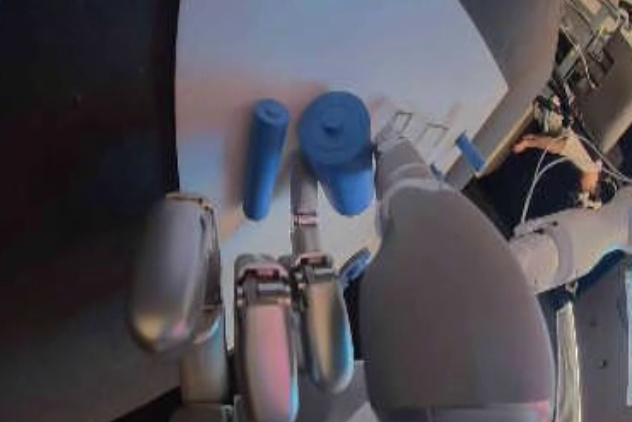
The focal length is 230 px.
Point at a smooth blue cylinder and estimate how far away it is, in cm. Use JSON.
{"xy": [270, 120], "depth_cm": 7.9}
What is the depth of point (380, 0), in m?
0.08
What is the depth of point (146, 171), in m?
0.07
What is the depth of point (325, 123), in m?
0.11
